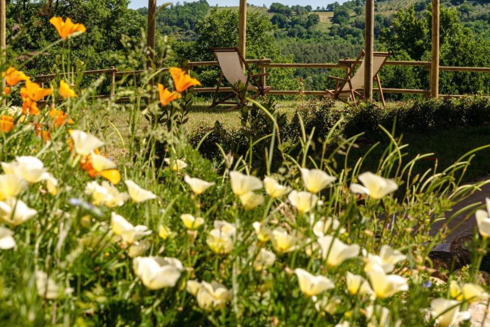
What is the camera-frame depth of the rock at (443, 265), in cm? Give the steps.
Edges: (431, 263), (463, 263)
Physical size parallel to the image plane ≈ 21.3 cm
Apparent size = 463 − 431 = 32 px
Focal length ≈ 1420 px
Depth = focal length × physical size ÷ apparent size = 1420 × 21.3 ÷ 32 = 945.2 cm
